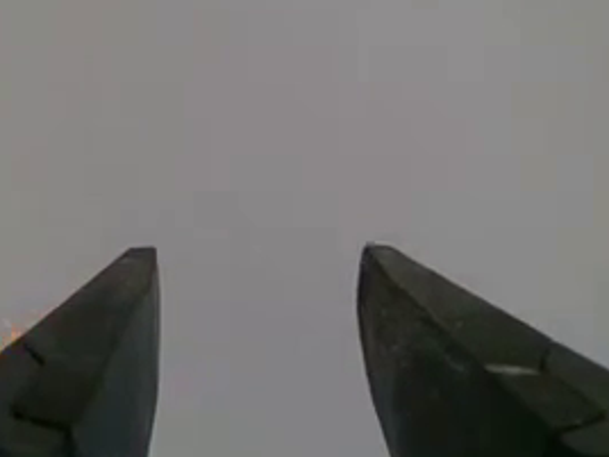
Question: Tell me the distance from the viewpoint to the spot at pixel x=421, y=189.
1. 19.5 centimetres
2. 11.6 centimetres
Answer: 1.

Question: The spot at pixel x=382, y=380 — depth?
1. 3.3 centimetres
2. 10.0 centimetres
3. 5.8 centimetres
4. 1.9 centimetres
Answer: 2.

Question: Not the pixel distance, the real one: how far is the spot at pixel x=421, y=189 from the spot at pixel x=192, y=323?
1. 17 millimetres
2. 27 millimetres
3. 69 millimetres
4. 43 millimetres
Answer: 3.

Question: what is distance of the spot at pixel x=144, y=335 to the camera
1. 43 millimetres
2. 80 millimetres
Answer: 2.

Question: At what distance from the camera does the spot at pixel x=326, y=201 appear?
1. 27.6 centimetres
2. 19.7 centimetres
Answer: 2.

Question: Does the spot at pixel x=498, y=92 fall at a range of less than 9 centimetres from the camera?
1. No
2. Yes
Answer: 1.

